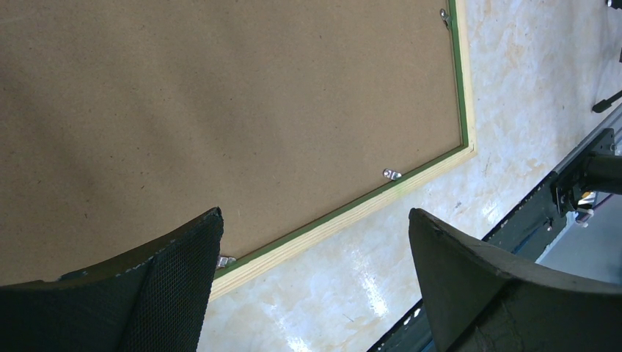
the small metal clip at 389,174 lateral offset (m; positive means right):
0.072
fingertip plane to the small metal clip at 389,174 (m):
0.121
